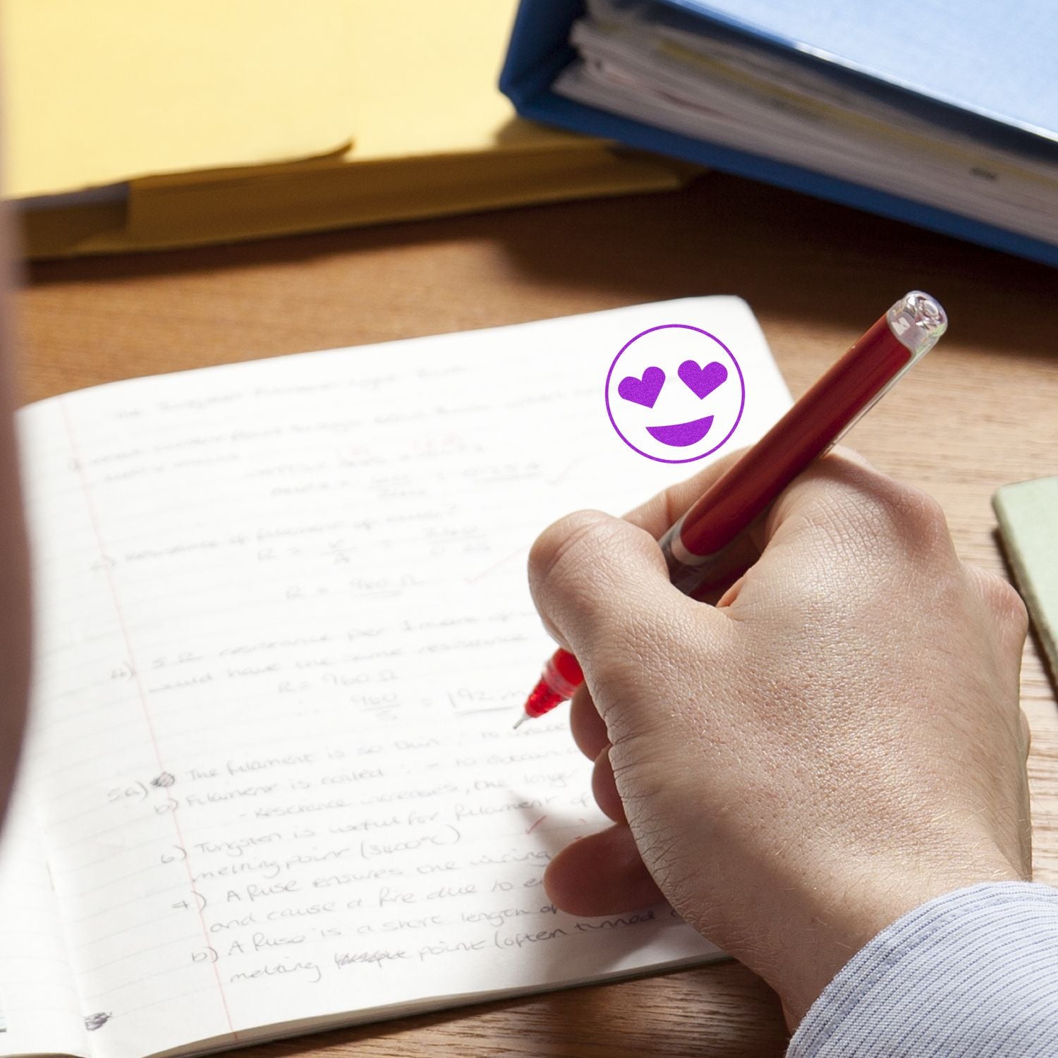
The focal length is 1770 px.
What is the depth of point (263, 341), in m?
0.515
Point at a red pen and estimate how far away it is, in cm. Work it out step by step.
Pixel: (774, 467)
Edges: (518, 725), (937, 302)
Size in the image = √((937 − 518)² + (725 − 302)²) = 595 px
Physical size ≈ 12.5 cm
Distance = focal length × physical size / size in the image = 1770 × 12.5 / 595 = 37.2 cm
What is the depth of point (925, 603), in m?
0.365
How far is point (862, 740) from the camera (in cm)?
34.9
